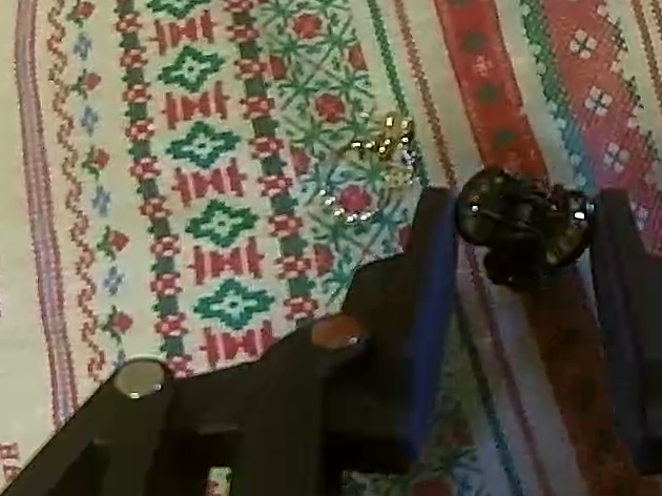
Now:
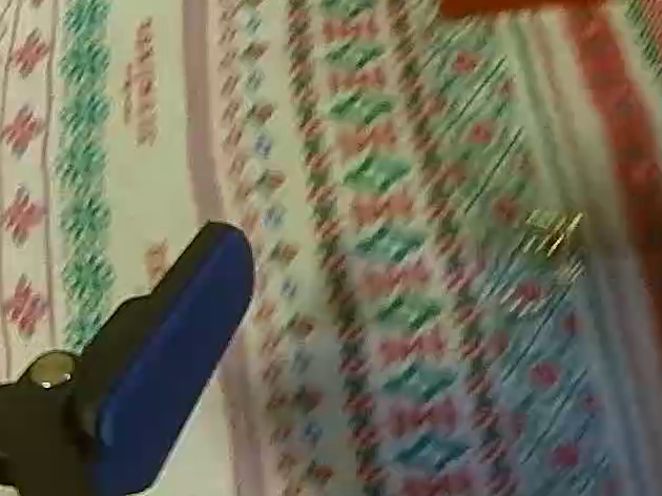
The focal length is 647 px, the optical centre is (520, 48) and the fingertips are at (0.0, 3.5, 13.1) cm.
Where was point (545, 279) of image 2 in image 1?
[375, 185]
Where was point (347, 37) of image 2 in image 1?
out of view
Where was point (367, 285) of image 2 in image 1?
[177, 191]
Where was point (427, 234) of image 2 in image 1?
[241, 134]
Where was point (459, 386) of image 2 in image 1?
[279, 309]
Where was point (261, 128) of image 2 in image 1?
[81, 27]
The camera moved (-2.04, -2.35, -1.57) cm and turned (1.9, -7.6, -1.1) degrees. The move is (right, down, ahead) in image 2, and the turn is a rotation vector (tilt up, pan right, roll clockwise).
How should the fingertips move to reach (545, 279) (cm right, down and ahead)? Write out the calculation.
Same point in image 1: (375, 185)
Lens distortion: too large to triangulate
Estimated depth ~ 15.1 cm
Right of the camera ~ 0.6 cm
Down from the camera ~ 5.6 cm
From the fingertips = (right, down, depth) - fingertips = (0.6, 5.6, 15.1) - (0.0, 3.5, 13.1) = (0.6, 2.1, 2.0) cm
Between the fingers? no
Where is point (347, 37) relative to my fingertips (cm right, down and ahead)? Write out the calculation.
Same point in image 1: out of view, so can't triangulate
Estimated depth ~ 17.5 cm
Right of the camera = (x - centre x) * depth / focal length = (347 - 520) * 17.5 / 647 = -4.7 cm
Down from the camera = (y - centre y) * depth / focal length = (37 - 48) * 17.5 / 647 = -0.3 cm
From the fingertips = (right, down, depth) - fingertips = (-4.7, -0.3, 17.5) - (0.0, 3.5, 13.1) = (-4.7, -3.8, 4.4) cm
Between the fingers? no
